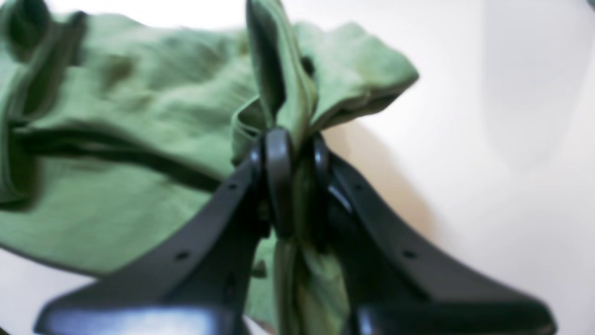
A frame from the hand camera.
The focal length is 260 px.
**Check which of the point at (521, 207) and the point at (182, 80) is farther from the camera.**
The point at (521, 207), it's more distant.

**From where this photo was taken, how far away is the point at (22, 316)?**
About 0.16 metres.

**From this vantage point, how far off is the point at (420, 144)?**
That's 0.21 metres.

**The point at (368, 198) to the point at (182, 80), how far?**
Just about 0.16 metres.

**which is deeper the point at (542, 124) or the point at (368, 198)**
The point at (542, 124), I'd say.

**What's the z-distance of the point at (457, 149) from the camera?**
Looks like 0.22 metres.

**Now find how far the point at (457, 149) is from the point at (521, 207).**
About 0.07 metres apart.

